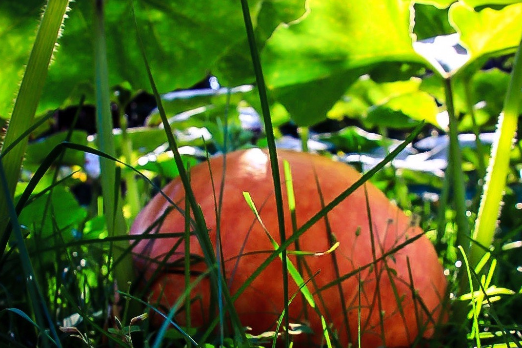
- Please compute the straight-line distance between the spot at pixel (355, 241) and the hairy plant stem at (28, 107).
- 28.1 centimetres
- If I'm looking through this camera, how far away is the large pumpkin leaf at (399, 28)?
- 78.2 centimetres
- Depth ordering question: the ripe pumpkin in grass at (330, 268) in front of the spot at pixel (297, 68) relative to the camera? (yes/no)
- yes
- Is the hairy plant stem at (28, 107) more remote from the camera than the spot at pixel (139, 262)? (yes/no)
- no
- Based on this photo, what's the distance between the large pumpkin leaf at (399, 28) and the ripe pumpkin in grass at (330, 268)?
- 30.8 centimetres
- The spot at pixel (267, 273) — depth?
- 58.2 centimetres
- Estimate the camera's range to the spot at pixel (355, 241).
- 61.5 centimetres
